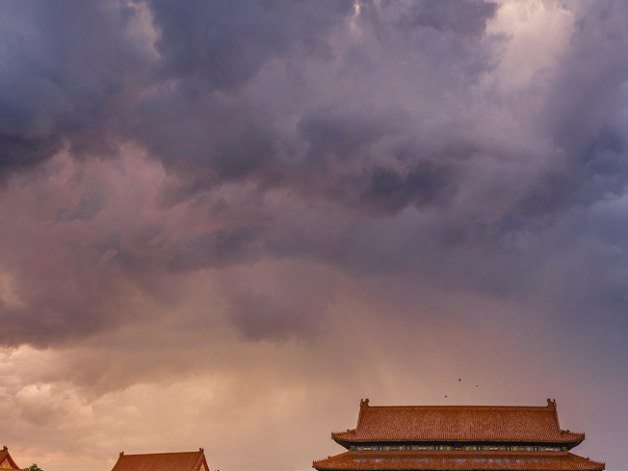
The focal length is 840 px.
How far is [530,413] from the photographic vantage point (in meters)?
71.0

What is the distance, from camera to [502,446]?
6614cm

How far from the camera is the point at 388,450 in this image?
68.3m

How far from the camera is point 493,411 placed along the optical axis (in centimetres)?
7072

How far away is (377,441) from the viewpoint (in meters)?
68.5

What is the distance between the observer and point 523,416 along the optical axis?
70525mm

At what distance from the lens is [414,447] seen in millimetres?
67635

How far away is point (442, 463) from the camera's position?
216ft

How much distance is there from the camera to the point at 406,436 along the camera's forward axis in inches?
2680
